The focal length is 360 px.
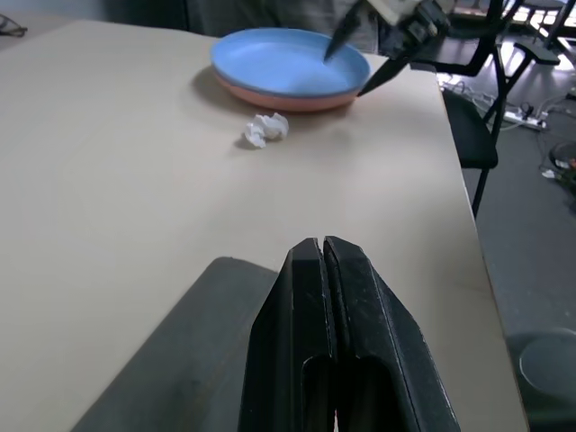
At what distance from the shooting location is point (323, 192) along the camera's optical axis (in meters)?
0.291

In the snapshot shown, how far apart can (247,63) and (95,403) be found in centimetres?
40.3

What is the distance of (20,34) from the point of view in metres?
0.522

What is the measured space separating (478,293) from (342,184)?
132 millimetres

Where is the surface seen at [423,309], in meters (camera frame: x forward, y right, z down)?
(0.215, 0.083, 0.056)

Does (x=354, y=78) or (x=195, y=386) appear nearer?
(x=195, y=386)

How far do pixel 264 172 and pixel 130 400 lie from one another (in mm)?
197

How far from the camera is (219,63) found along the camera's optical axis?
1.329ft

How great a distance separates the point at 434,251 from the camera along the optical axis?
0.825 ft

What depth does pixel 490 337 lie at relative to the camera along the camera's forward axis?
0.203m

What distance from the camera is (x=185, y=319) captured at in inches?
7.61

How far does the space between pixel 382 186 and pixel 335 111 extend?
13.5cm

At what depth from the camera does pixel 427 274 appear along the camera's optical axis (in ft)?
0.771

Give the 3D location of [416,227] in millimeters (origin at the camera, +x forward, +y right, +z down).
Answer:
(269, 98, 7)

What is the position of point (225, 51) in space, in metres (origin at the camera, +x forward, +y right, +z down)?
(0.430, -0.076, -0.203)

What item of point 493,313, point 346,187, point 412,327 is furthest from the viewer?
point 346,187

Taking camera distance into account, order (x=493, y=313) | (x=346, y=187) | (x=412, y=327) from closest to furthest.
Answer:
(x=412, y=327), (x=493, y=313), (x=346, y=187)

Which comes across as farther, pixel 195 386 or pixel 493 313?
pixel 493 313

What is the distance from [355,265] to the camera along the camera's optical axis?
76 mm

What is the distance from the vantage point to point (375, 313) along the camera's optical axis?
2.53 inches

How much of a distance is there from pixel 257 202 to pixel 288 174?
46mm

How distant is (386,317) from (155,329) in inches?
6.27

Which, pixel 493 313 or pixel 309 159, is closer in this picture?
pixel 493 313
